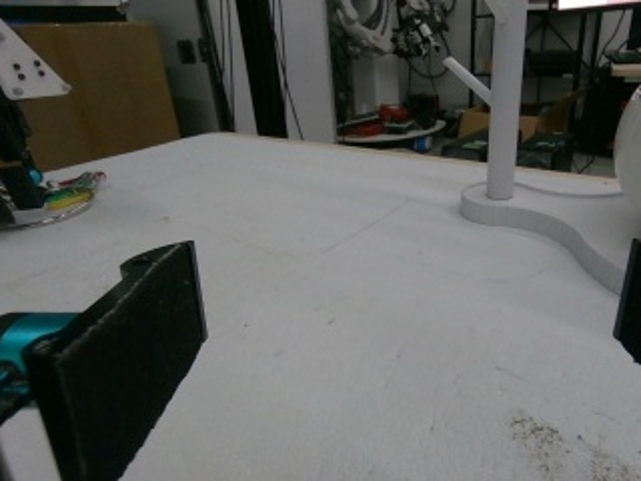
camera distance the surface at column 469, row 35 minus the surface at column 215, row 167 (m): 2.58
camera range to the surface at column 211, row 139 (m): 0.70
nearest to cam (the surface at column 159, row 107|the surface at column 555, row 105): surface at column 159, row 107
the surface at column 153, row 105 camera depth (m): 1.95
